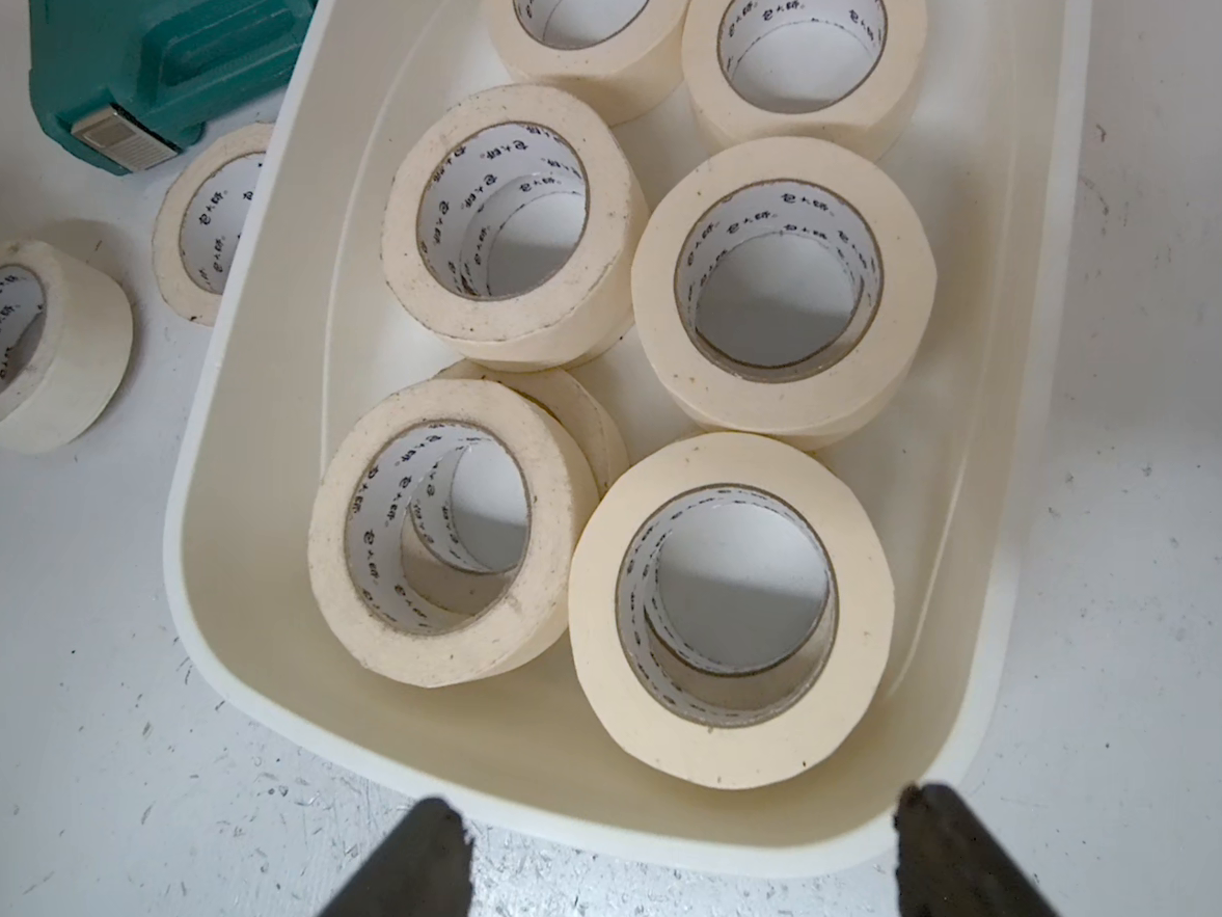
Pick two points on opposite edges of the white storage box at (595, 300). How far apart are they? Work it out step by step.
True size: about 34.3 cm
Edges: (246, 242), (1050, 376)
Size in the image = sqrt((1050 - 246)^2 + (376 - 242)^2) = 815 px
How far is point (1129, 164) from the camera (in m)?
0.333
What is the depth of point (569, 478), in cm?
27.5
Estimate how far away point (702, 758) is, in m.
0.241
